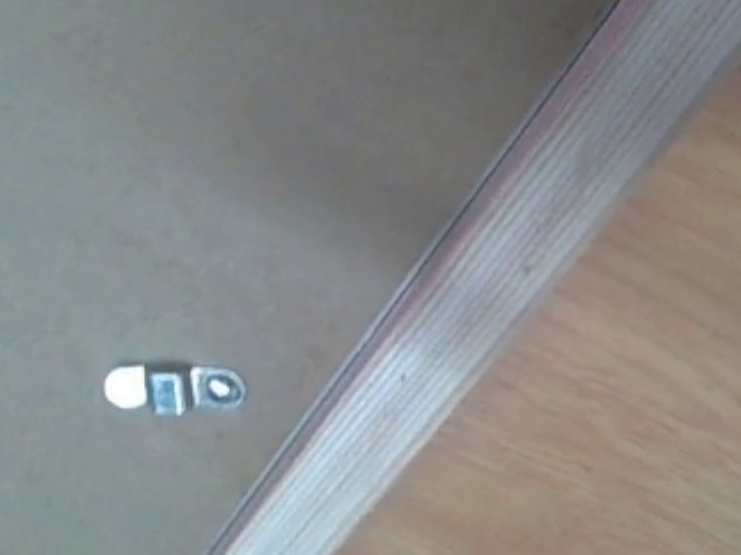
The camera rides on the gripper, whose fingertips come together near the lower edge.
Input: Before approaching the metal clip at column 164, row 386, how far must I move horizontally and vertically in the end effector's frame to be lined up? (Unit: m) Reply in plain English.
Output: Move the gripper 0.036 m to the left and 0.023 m down.
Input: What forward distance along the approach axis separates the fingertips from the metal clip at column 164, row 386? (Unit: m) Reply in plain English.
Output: 0.061 m.
